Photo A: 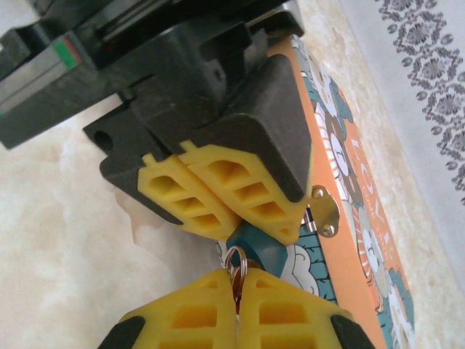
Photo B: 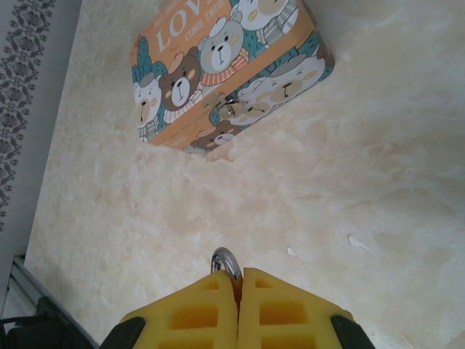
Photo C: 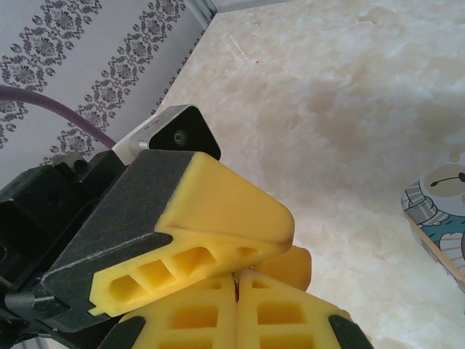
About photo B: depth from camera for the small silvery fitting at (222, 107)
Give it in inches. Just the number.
9.4
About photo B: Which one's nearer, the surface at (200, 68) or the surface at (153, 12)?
surface at (200, 68)
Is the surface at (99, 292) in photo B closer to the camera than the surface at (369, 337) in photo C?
Nope
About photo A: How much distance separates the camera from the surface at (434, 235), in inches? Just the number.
17.1
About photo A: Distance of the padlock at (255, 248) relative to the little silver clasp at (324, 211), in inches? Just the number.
1.5
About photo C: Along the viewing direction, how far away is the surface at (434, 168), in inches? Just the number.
10.4
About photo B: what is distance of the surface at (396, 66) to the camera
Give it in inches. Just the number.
8.0
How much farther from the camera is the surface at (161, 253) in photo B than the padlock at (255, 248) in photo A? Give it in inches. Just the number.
9.4
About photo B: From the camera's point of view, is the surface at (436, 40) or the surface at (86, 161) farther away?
surface at (86, 161)
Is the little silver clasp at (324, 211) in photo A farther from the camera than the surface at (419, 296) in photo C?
Nope
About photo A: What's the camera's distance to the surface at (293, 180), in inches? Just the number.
3.1
